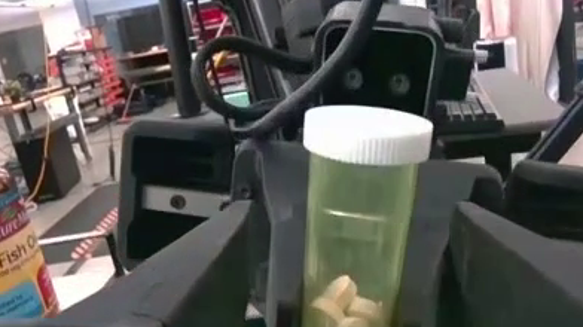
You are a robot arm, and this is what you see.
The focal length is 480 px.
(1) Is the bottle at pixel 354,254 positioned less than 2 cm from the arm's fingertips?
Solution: Yep
